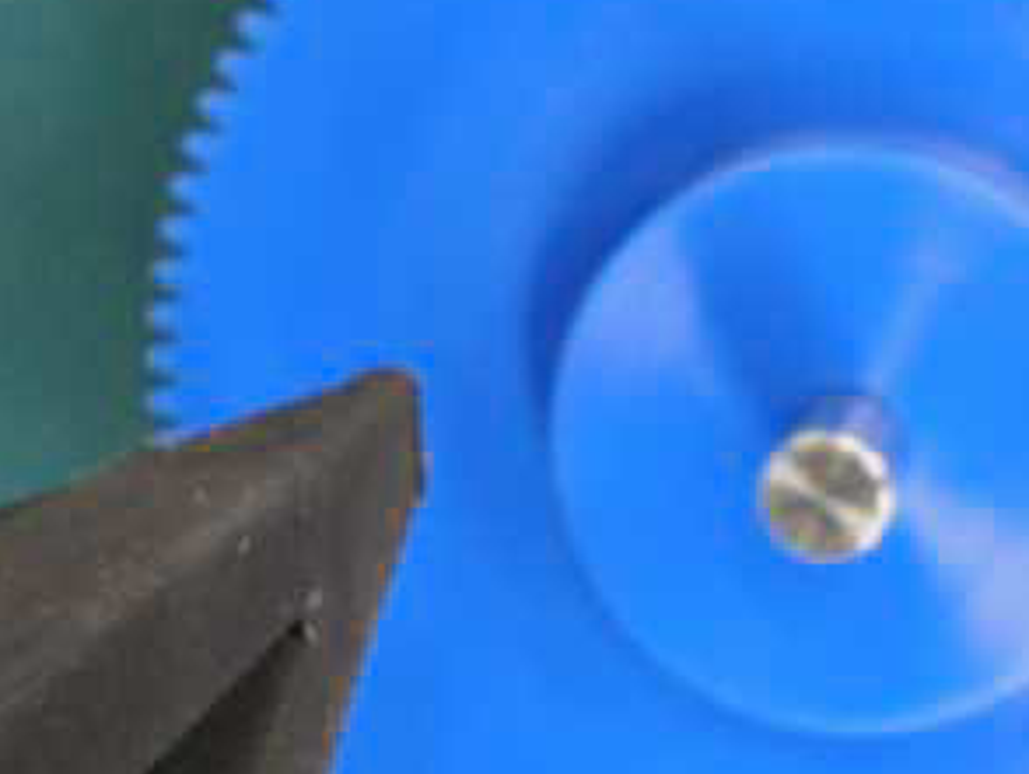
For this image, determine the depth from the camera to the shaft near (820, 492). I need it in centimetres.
19.9 cm
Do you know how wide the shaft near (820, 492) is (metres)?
0.012 m
